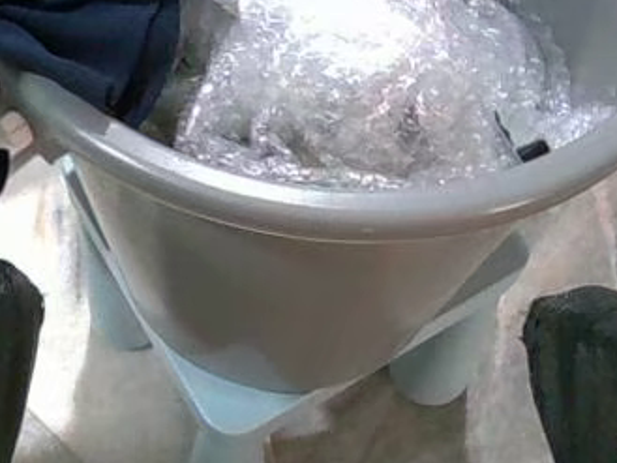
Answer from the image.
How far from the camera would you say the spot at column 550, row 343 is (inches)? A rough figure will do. I'd estimate 4 inches.
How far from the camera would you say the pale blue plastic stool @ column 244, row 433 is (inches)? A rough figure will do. I'd estimate 20 inches.
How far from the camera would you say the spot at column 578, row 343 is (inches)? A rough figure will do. I'd estimate 4 inches.
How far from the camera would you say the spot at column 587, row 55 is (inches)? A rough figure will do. I'd estimate 15 inches.
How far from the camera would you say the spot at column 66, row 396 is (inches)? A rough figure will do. I'd estimate 30 inches.
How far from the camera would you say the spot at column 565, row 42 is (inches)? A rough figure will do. I'd estimate 16 inches.
